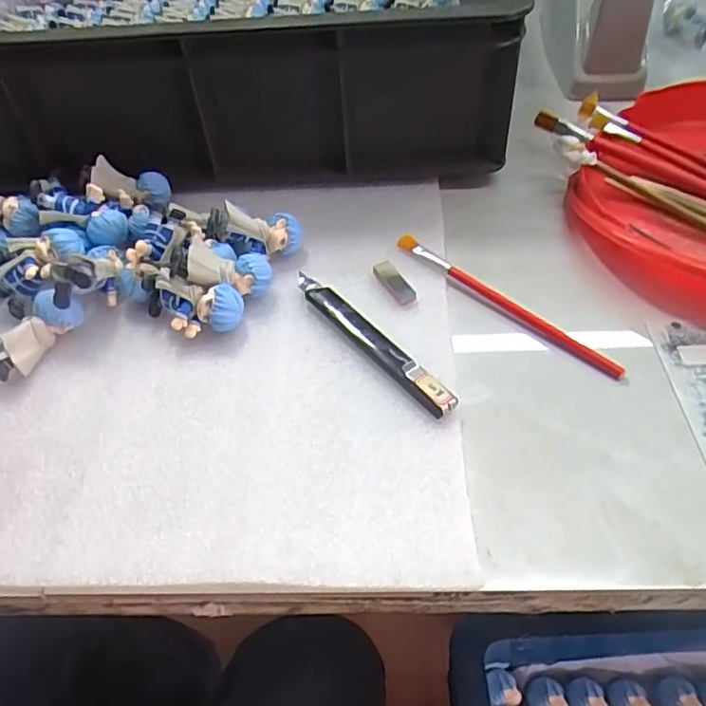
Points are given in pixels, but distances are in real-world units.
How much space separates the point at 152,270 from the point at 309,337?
107 mm

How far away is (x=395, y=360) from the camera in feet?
1.079

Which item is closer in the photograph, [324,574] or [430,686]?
[324,574]

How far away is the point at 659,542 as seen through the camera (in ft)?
0.867

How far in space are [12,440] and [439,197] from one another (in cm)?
32.9

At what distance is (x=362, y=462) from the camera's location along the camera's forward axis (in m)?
0.292

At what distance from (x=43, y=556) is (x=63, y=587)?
0.019 m

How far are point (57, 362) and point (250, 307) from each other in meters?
0.119

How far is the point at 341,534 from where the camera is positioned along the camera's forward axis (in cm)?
26.6

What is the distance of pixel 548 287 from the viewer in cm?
38.4

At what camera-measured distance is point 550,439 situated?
0.300 meters

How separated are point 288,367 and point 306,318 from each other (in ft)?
0.138

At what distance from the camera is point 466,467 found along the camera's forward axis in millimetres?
291

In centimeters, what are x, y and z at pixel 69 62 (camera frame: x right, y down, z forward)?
(-18.1, -18.6, 37.1)

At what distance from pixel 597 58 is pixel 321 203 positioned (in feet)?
0.958

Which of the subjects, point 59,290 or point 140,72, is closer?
point 59,290

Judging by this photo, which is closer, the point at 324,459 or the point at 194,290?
the point at 324,459

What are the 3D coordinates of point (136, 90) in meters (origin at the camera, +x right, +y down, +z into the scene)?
(-0.152, -0.184, 0.407)

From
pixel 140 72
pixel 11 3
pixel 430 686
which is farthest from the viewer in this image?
pixel 430 686

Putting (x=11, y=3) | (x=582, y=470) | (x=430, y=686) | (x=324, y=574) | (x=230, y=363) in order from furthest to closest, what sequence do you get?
1. (x=430, y=686)
2. (x=11, y=3)
3. (x=230, y=363)
4. (x=582, y=470)
5. (x=324, y=574)

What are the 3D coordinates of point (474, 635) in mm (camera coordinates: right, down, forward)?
(79, 183, 375)

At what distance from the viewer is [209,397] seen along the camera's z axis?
1.066ft

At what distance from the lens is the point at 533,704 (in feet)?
1.351
